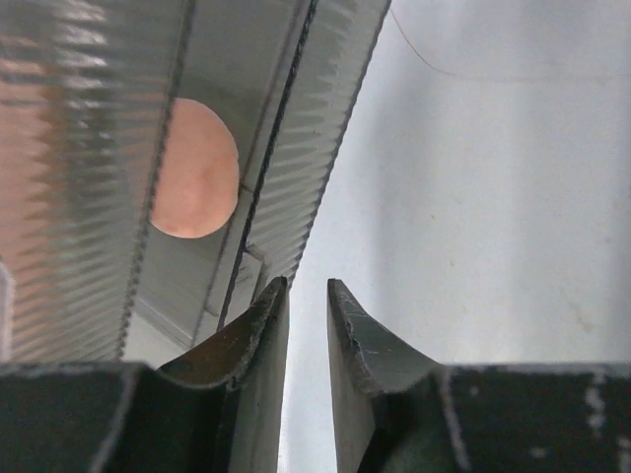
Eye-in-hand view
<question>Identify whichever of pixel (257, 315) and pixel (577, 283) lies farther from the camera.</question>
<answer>Pixel (577, 283)</answer>
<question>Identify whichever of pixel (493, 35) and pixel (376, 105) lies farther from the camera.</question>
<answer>Pixel (376, 105)</answer>
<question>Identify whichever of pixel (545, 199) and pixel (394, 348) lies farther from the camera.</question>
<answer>Pixel (545, 199)</answer>
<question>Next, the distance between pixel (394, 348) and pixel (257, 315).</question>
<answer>Approximately 36 mm</answer>
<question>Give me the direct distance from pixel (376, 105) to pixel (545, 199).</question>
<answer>Approximately 88 mm</answer>
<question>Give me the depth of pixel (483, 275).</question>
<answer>Approximately 205 mm</answer>
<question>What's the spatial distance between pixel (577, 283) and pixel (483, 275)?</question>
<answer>Approximately 39 mm</answer>
